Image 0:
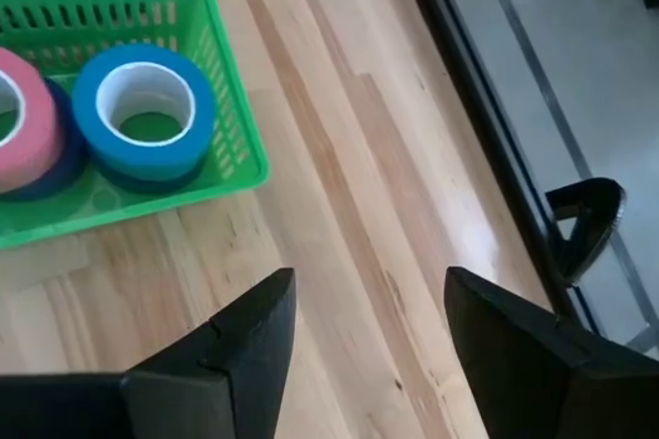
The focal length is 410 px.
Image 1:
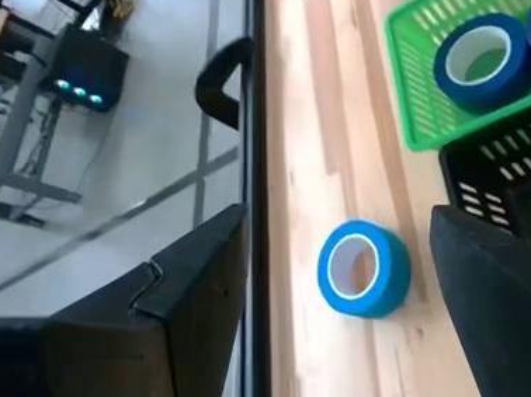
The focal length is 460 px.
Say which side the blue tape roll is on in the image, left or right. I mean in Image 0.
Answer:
left
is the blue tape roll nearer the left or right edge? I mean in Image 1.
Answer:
right
